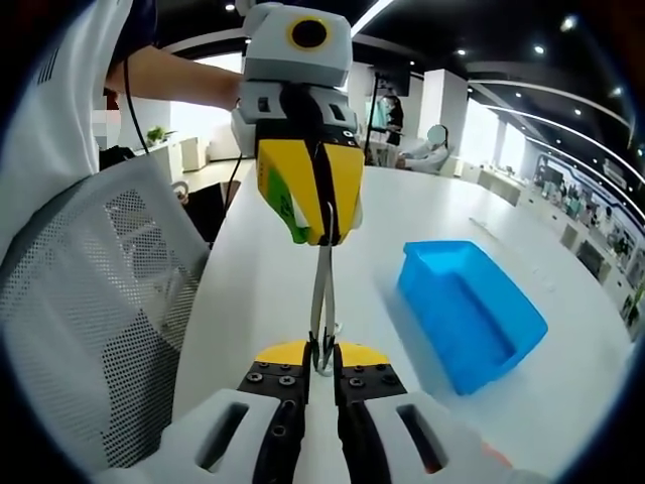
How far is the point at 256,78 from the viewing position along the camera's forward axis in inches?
4.40

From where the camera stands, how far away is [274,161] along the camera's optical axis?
0.274ft

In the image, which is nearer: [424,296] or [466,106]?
[424,296]

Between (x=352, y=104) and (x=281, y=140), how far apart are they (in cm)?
435.7

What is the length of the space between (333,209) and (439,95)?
462.2 cm

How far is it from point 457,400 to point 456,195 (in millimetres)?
702

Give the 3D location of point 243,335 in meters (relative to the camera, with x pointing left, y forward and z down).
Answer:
(0.072, 0.168, 0.079)

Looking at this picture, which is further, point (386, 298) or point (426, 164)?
point (426, 164)

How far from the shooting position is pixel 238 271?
23.7cm

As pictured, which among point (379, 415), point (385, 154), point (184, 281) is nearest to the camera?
point (379, 415)

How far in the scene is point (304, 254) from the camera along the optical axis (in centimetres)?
27.8

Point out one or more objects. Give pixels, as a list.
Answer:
- mesh chair (102,304)

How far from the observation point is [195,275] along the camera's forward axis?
0.237 meters

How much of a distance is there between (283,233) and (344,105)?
0.729 feet

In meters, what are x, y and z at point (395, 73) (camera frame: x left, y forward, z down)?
(-0.627, 1.341, -1.525)

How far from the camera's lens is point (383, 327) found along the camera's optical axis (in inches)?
7.47

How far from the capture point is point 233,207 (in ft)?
1.269

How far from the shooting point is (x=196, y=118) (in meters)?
3.158
